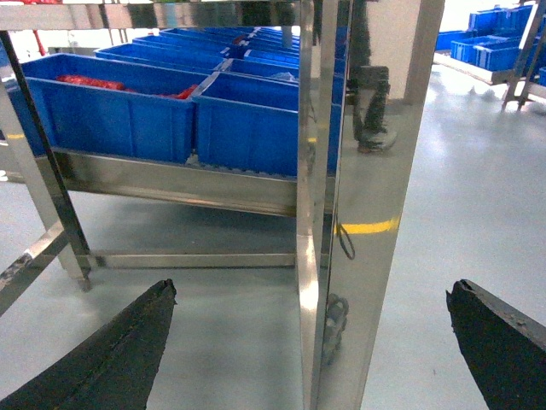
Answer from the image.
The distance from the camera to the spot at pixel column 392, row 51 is 153 millimeters.
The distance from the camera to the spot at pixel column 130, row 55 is 1439 millimeters.
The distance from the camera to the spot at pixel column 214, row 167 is 884 millimeters.
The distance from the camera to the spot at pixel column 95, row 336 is 77 millimeters.
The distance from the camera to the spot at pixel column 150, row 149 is 875 millimeters.
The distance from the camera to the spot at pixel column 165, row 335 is 96 millimeters.
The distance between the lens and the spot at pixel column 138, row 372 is 82 millimeters.
